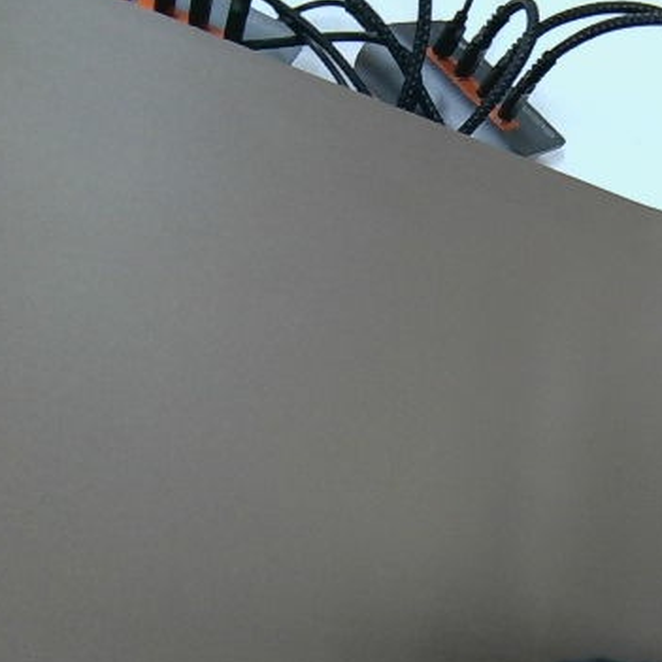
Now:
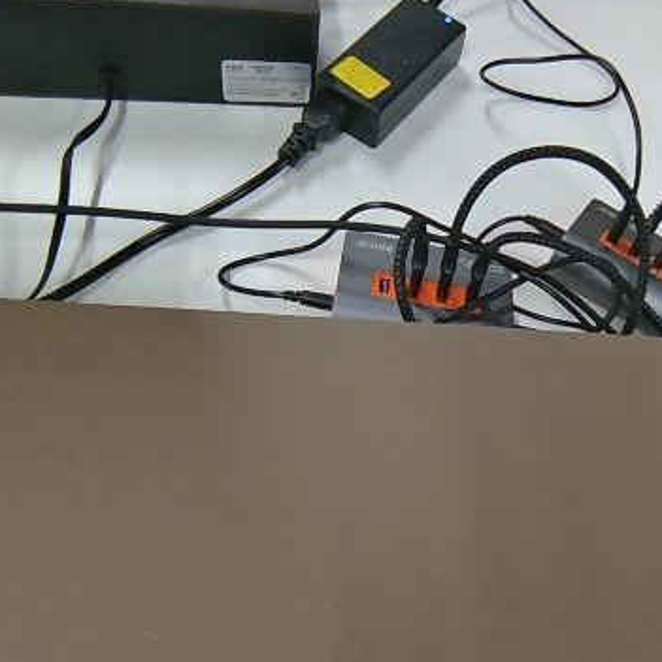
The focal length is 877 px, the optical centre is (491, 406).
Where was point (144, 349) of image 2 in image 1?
out of view
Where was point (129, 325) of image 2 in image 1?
out of view
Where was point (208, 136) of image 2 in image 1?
out of view
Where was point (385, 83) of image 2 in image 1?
out of view
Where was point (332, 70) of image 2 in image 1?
out of view
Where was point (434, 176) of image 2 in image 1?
out of view
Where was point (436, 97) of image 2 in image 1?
out of view
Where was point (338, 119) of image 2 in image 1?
out of view
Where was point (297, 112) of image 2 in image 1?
out of view
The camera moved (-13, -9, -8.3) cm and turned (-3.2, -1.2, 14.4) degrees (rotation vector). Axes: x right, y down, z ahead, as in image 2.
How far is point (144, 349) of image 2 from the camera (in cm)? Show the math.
Match in image 1: out of view, so can't triangulate
Depth: about 35.7 cm
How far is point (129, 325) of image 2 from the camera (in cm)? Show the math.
Match in image 1: out of view, so can't triangulate
Depth: about 36.0 cm
